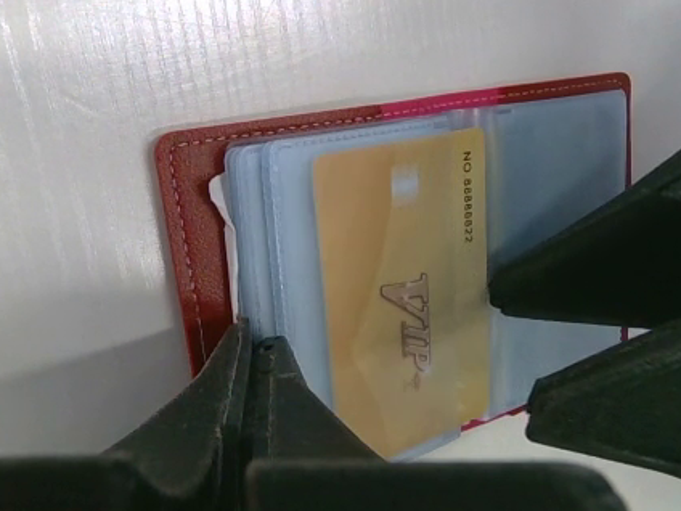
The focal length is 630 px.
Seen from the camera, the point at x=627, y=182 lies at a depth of 21.8 cm.
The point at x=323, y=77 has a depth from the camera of 15.5 cm.
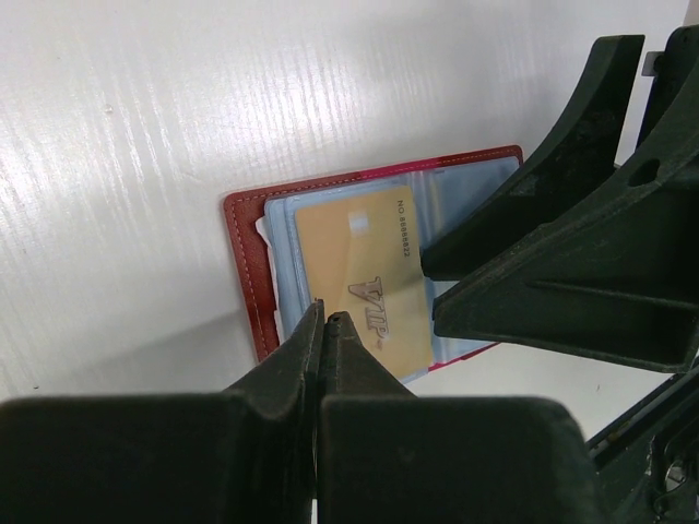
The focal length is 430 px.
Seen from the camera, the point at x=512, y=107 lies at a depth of 22.1 cm.
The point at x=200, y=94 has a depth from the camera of 15.0 cm.
